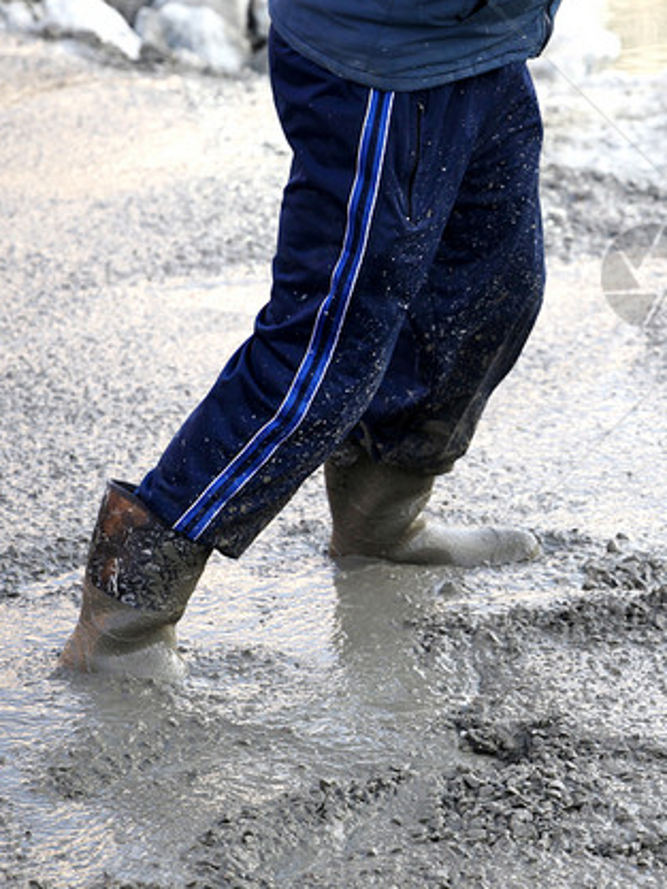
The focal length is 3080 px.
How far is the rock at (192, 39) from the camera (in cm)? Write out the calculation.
Edges: (136, 19), (250, 52)
Physical size ≈ 40.8 cm
Size in pixels = √((250 − 136)² + (52 − 19)²) = 119 px
Distance from the camera = focal length × physical size / size in pixels = 3080 × 40.8 / 119 = 1056.0 cm
